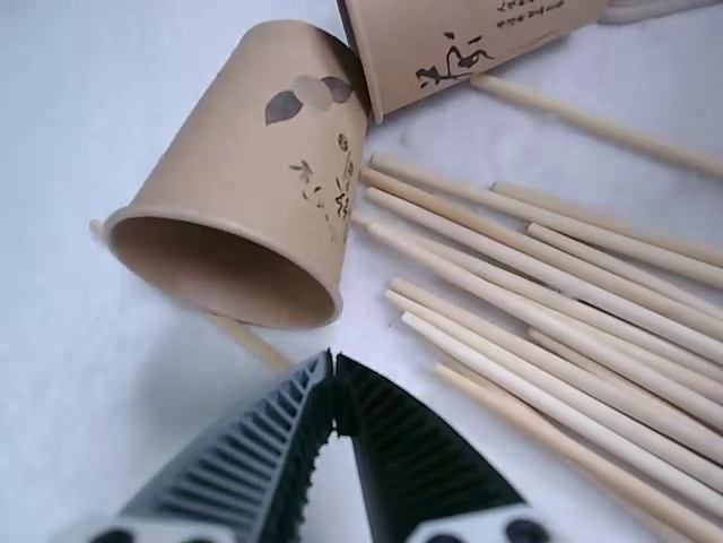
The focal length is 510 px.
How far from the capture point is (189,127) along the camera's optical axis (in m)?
0.138

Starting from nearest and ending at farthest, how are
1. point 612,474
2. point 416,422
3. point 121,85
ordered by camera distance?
point 416,422, point 612,474, point 121,85

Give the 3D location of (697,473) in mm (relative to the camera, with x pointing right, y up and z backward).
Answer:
(86, -52, -127)

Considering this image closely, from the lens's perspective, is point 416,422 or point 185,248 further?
point 185,248

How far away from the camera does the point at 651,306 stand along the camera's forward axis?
143mm

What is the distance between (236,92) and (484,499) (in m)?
0.113

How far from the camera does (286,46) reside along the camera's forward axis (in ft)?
0.475

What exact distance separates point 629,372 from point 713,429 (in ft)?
0.080

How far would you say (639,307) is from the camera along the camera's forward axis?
144mm

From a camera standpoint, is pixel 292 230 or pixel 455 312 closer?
pixel 292 230

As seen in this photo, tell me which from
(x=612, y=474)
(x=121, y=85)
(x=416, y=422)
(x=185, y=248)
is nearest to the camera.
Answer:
(x=416, y=422)

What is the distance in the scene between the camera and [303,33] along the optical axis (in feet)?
0.487

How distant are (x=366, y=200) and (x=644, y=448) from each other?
109 mm

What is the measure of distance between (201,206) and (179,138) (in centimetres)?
3.2

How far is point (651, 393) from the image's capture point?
0.138 metres

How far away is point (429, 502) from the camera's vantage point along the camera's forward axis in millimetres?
85

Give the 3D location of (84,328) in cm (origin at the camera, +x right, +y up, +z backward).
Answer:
(-9.9, -2.4, -19.3)

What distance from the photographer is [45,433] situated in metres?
0.185

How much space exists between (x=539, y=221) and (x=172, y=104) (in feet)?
0.498

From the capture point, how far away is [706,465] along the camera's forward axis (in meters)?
0.127

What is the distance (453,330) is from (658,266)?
0.061m

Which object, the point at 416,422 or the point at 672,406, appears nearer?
the point at 416,422

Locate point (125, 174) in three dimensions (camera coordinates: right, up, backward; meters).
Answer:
(-0.091, 0.037, -0.210)
